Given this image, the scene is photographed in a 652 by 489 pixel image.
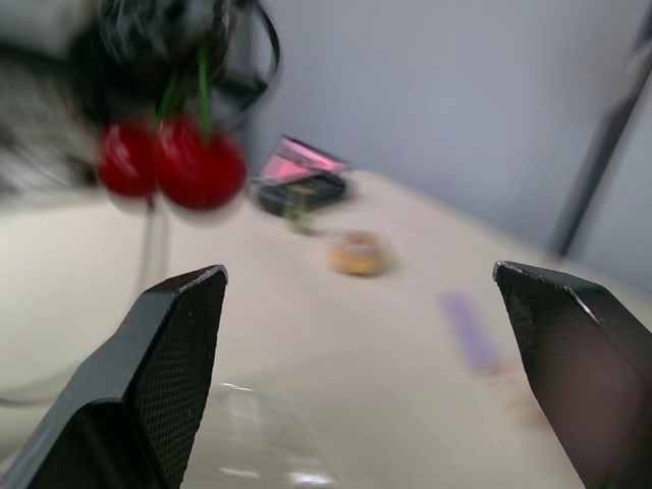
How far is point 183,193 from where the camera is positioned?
0.121 m

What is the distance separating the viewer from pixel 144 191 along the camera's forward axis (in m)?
0.131

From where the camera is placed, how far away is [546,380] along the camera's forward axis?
79mm

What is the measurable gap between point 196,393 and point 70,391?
0.078 ft

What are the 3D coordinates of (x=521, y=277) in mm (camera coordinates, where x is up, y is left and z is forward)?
(-7, -44, 90)

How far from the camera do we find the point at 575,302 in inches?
2.78

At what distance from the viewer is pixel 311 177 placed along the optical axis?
0.779m

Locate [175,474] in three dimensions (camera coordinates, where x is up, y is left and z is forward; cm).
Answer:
(-3.9, 2.6, 6.7)

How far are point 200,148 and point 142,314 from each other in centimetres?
6.6

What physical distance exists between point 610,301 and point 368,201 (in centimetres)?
72.9

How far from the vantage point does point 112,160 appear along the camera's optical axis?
0.128 meters

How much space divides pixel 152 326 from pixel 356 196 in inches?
29.60

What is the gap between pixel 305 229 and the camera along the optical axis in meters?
0.636

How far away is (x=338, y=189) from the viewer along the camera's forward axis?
2.539 ft

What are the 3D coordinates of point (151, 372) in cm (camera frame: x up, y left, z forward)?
(-1.9, 2.7, 6.0)

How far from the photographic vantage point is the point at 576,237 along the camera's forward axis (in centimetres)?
70.8
